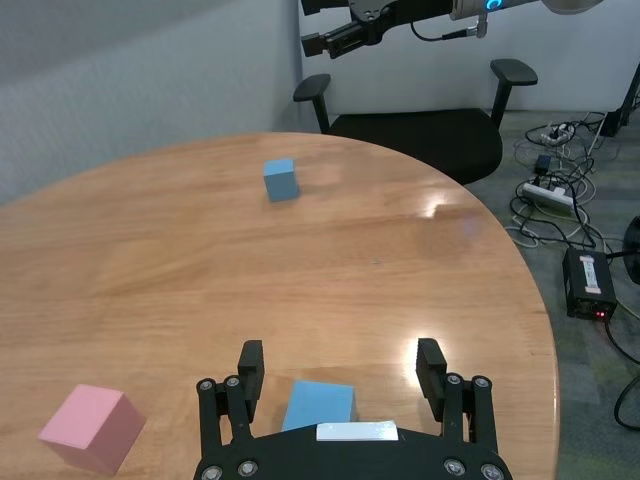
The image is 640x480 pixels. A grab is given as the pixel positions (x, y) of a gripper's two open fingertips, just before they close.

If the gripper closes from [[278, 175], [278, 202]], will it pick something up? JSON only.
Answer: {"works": true}

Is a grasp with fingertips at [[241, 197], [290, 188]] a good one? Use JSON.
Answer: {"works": false, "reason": "finger_hits_object"}

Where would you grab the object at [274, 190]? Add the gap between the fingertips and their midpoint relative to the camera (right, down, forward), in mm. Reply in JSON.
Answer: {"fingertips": [[258, 191], [307, 182]], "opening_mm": 50, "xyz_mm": [-33, -58, 400]}

